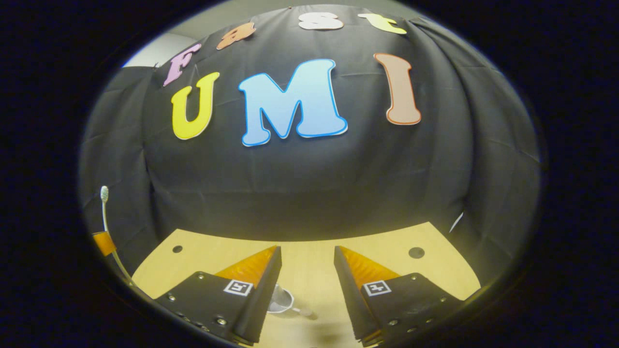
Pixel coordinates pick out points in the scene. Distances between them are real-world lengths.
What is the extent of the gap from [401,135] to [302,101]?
30.4cm

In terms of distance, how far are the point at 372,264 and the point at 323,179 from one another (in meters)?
0.341

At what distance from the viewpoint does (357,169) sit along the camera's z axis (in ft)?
1.371

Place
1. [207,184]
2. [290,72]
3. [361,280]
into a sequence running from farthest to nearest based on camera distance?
[207,184] > [290,72] > [361,280]

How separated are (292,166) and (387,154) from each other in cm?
27.5

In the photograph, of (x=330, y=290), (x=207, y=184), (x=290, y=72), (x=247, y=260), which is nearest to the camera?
(x=247, y=260)

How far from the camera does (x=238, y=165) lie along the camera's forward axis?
43.8 centimetres

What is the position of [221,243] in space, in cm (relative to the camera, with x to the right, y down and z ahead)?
(-31.5, 26.4, 43.2)

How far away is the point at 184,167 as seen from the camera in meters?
0.442

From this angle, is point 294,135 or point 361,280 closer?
point 361,280

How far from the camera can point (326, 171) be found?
42.5cm

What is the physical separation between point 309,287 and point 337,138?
435mm

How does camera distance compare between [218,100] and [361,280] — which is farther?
[218,100]

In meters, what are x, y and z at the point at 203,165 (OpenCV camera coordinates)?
(-0.373, -0.051, 0.439)

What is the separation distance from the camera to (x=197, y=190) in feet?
1.518

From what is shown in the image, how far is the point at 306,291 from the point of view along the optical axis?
0.857 ft

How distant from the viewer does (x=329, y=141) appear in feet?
1.319

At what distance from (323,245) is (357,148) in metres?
0.334

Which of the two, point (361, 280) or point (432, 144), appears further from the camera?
point (432, 144)

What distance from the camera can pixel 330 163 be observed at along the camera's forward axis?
1.372 ft

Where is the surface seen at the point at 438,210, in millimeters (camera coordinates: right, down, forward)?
(485, 140, 424)

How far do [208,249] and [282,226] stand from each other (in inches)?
11.57

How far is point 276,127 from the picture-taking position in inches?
15.90
